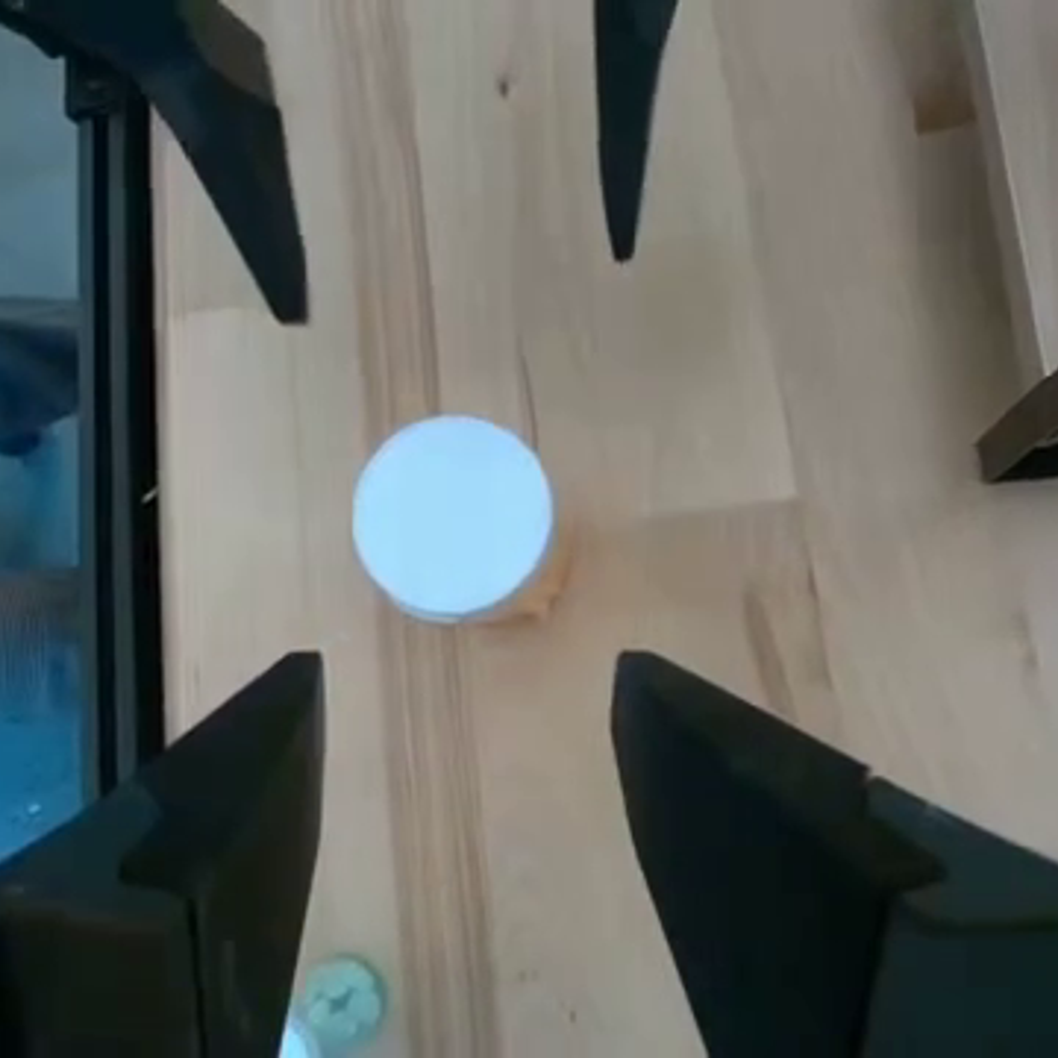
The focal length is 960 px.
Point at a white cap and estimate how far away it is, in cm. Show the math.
Pixel: (454, 504)
Opposite edges: (382, 587), (526, 443)
Size in the image = √((526 − 382)² + (587 − 443)²) = 204 px
True size ≈ 4.5 cm
Distance = focal length × true size ÷ size in the image = 960 × 4.5 ÷ 204 = 21.2 cm
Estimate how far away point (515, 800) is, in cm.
26.1
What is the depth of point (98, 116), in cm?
34.5
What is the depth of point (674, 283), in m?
0.273
